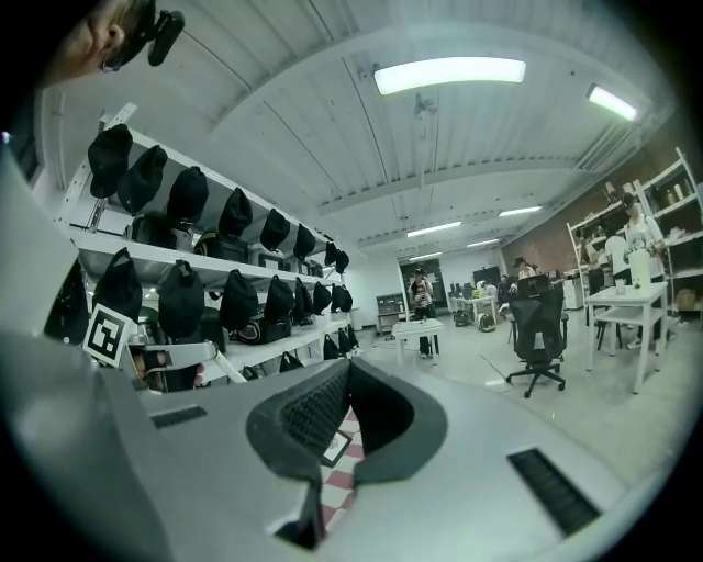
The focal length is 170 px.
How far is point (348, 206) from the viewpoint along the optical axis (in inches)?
98.20

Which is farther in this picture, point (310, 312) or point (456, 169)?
point (456, 169)

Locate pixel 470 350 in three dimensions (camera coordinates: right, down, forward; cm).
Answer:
(210.0, 125.8, 242.3)

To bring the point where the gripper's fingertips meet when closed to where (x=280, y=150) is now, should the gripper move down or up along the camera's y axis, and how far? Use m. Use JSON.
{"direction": "up", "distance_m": 1.458}

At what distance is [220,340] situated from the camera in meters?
0.669

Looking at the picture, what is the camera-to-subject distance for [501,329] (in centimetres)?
286.1

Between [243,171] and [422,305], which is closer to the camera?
[243,171]

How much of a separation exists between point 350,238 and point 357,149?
2.702 m

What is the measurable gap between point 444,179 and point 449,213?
1721 mm

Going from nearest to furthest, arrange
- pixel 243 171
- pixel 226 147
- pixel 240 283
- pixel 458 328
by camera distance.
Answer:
pixel 240 283 → pixel 226 147 → pixel 243 171 → pixel 458 328

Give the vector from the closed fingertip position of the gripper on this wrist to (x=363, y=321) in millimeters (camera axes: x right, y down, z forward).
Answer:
(350, 1177, 4686)

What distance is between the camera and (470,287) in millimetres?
4067

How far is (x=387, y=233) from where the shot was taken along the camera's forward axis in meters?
4.285

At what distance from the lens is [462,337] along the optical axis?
10.492 ft

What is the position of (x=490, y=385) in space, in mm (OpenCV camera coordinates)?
(1539, 1180, 1324)

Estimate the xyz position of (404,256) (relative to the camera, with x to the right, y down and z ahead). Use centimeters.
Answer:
(154.1, -66.8, 463.6)

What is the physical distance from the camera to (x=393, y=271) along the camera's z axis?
464.6 centimetres

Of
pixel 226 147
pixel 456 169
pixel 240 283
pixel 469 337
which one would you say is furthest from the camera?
pixel 469 337

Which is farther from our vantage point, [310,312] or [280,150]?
[280,150]

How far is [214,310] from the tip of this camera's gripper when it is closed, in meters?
0.913

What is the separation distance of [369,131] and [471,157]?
155.3 centimetres

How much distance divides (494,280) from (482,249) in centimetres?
98.3

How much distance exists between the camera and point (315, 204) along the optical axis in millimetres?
2612

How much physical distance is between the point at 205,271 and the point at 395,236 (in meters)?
4.196

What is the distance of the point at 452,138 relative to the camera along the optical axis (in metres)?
1.454

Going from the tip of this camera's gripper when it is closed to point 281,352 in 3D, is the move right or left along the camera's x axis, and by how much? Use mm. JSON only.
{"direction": "left", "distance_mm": 363}

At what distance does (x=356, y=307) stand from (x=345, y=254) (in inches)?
129.48
